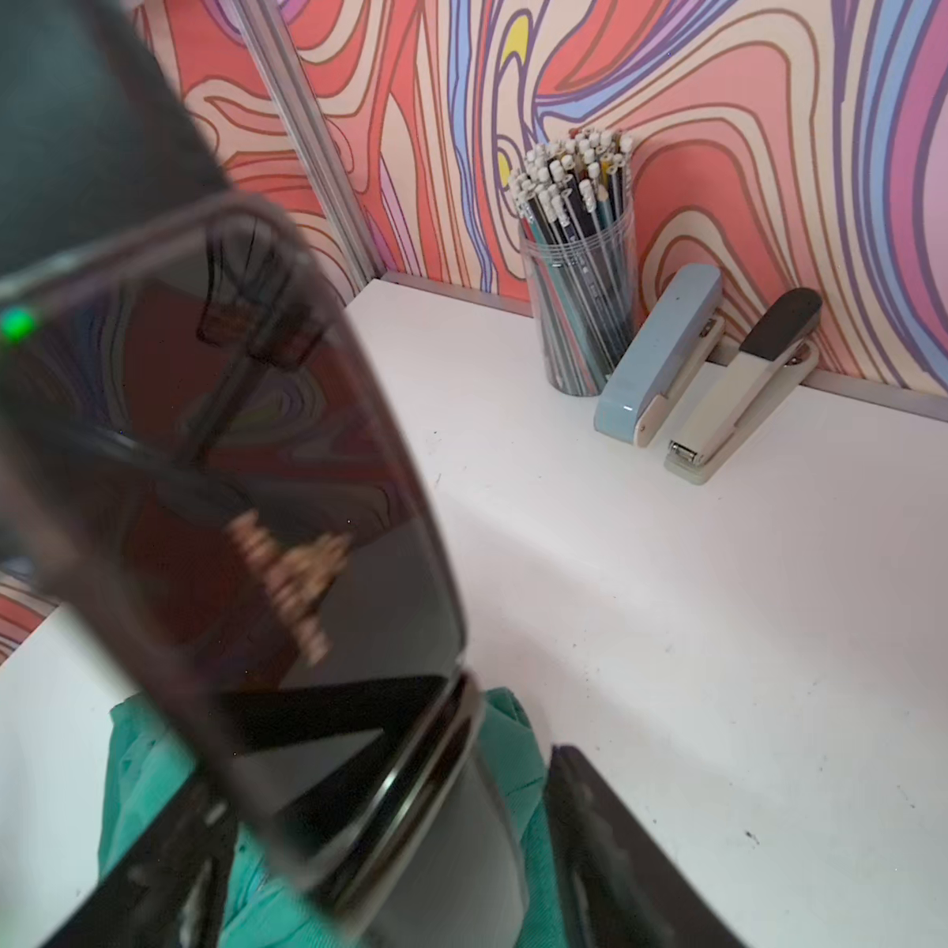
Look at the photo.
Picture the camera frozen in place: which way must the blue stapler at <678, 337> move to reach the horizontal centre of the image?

left

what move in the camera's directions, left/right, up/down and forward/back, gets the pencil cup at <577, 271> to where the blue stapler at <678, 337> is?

right by 0.086m; down by 0.043m; forward by 0.017m

